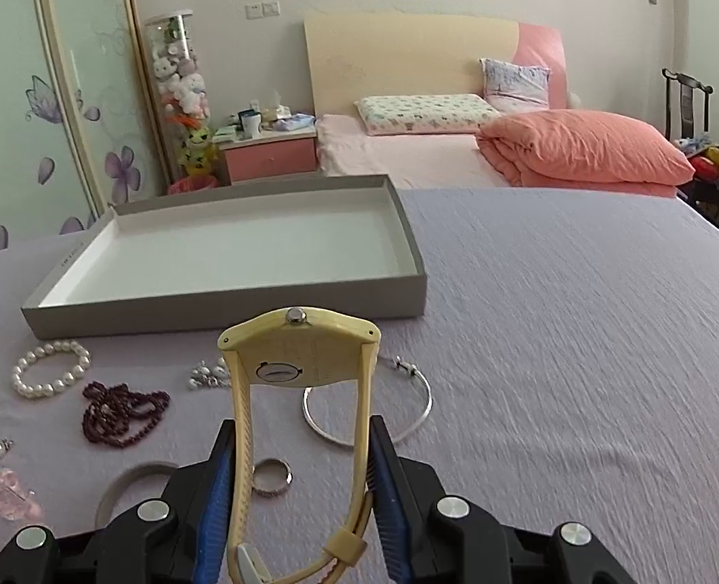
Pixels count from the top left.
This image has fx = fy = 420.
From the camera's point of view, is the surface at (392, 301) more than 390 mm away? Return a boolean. false
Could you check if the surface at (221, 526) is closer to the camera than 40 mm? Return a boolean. false
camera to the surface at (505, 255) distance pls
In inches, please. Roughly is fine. 14 in
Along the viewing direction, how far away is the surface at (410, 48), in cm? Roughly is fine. 194 cm
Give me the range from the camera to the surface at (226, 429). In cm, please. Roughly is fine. 10 cm
